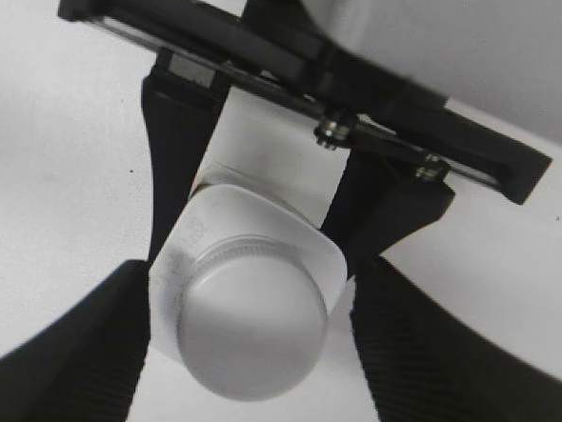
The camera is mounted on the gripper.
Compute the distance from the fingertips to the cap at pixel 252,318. I'd put it at 0.014 m.
